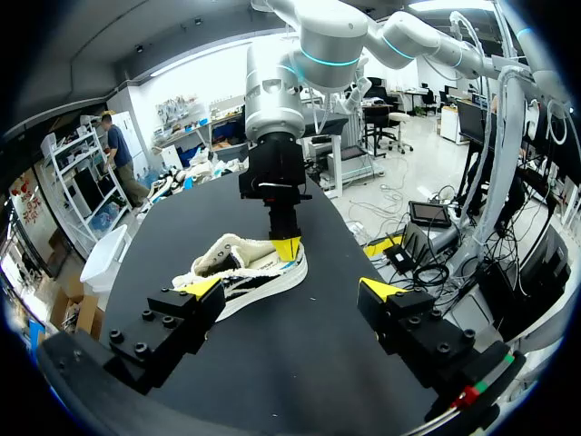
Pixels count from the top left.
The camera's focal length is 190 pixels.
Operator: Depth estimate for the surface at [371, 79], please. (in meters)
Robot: 2.37 meters
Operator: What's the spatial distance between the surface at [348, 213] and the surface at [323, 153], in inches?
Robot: 35 inches
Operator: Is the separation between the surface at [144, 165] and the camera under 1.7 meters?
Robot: No
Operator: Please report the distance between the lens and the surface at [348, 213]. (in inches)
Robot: 63 inches
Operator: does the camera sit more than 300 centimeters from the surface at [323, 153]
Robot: No
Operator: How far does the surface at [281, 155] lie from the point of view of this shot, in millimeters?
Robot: 259 millimeters
